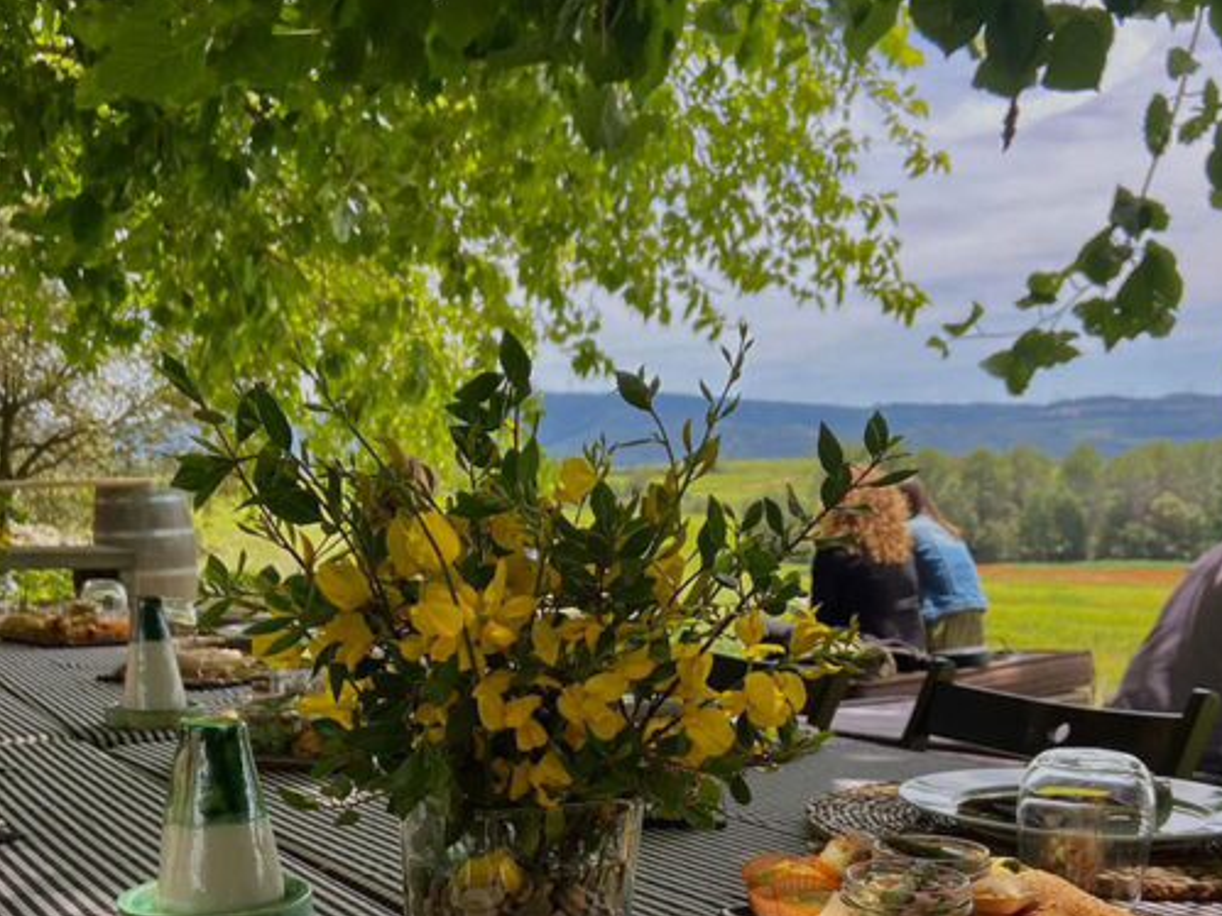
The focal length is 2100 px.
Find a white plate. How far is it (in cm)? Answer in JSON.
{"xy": [1176, 831], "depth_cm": 112.4}
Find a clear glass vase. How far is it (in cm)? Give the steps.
Position in the image: (520, 895)
Edge pixels: (407, 914), (633, 878)
Size in the image = √((633 - 407)² + (914 - 878)²) = 229 px
True size ≈ 9.5 cm
Distance from the camera = focal length · true size / size in the image = 2100 · 9.5 / 229 = 87.1 cm
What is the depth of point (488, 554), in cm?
78.8
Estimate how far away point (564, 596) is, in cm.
78.0
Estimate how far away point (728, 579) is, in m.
0.823
